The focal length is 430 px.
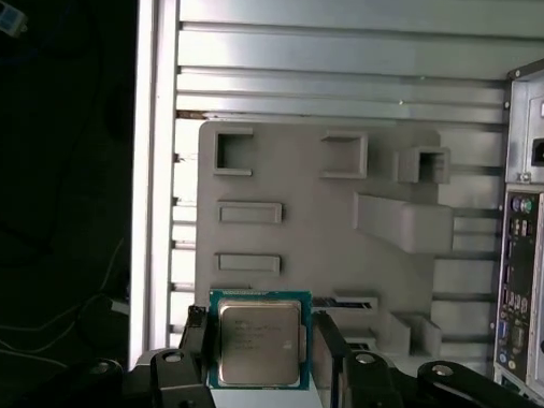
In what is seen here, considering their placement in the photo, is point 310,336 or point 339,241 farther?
point 339,241

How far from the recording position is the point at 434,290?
0.411 m

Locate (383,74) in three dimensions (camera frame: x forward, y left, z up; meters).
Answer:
(0.393, -0.101, 0.118)

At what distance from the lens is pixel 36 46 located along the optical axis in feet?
3.757

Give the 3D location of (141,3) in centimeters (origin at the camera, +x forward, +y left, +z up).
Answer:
(37.1, 11.8, 18.1)

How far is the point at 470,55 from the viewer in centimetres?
39.7

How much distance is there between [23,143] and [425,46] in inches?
45.30

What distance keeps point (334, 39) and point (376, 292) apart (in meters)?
0.235

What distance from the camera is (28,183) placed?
3.862 feet

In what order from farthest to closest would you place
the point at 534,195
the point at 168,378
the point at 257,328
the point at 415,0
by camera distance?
the point at 415,0 > the point at 534,195 > the point at 257,328 > the point at 168,378

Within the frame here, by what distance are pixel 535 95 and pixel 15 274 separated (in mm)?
1314

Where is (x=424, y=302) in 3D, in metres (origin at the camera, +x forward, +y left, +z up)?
(0.404, -0.139, -0.090)

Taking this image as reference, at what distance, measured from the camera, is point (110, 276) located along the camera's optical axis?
1.219 meters

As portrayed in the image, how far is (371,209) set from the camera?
350mm

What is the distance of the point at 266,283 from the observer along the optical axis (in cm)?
39.1

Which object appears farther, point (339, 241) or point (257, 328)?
point (339, 241)

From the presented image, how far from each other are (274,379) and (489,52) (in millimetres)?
372

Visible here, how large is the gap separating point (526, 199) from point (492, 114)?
86 millimetres

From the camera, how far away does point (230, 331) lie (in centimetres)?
15.5

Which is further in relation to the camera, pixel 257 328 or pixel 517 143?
pixel 517 143

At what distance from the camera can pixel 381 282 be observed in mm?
400

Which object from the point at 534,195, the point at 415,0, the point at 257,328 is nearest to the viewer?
the point at 257,328

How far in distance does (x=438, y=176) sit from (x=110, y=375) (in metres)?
0.329
